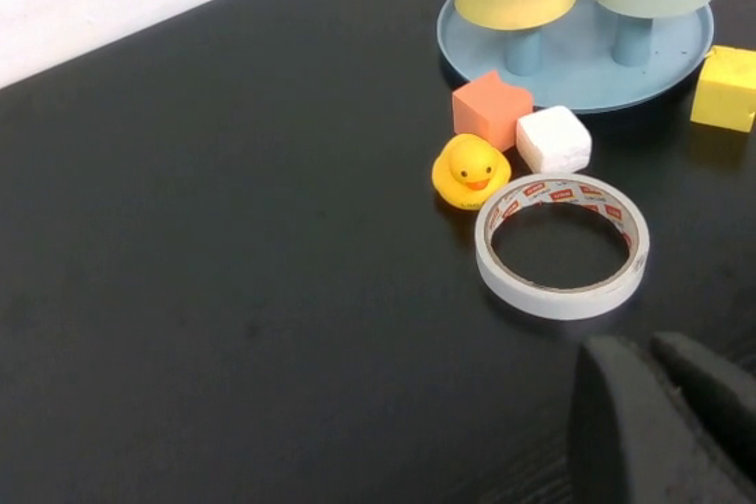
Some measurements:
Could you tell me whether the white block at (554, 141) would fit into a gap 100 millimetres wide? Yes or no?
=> Yes.
